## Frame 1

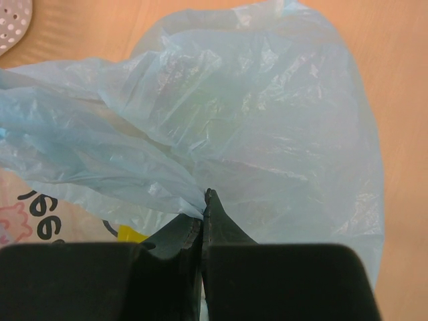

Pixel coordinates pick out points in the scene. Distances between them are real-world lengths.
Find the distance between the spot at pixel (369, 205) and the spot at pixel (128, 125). 24.2 cm
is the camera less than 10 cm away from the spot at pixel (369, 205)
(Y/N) N
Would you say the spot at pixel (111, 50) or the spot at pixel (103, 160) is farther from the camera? the spot at pixel (111, 50)
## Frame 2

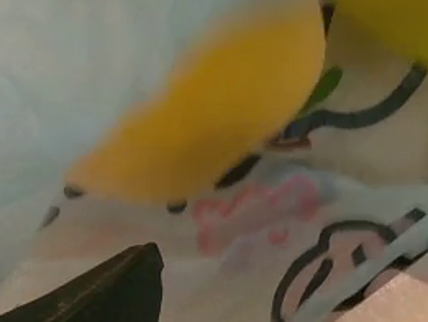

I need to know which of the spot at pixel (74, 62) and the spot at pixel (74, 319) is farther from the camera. the spot at pixel (74, 62)
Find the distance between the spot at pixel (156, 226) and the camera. 19.1 cm
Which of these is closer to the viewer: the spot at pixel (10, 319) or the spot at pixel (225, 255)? the spot at pixel (10, 319)
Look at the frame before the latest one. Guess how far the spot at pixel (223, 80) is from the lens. 25.1 cm
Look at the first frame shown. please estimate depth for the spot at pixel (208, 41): 24.8 cm
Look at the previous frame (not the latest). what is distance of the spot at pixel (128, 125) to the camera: 22.3 cm
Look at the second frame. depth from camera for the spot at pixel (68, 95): 18.7 cm
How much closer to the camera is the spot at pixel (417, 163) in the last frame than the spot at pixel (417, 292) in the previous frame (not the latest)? 7.6 cm
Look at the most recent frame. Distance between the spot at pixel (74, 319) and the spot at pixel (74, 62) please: 9.7 cm
